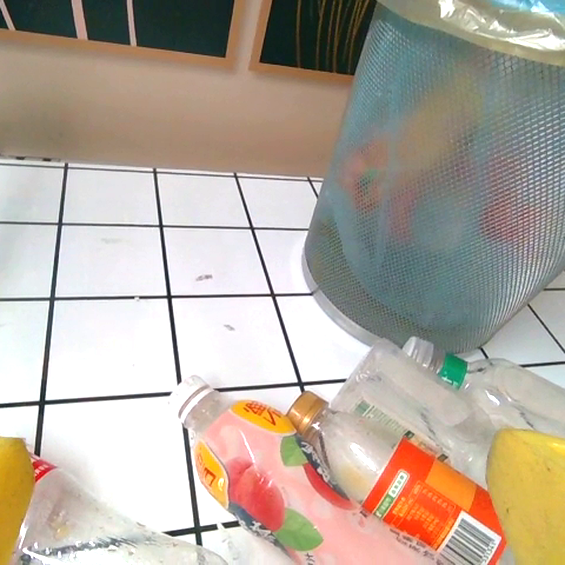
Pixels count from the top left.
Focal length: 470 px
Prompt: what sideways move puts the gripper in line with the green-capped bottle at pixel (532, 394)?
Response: 22.1 cm to the right

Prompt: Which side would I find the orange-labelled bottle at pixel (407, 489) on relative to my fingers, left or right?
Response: Right

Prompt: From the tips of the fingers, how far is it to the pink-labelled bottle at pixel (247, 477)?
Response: 19.0 cm

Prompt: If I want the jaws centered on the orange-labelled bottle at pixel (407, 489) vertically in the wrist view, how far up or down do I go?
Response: 16.3 cm down

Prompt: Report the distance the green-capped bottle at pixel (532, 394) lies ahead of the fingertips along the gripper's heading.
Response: 21.9 cm

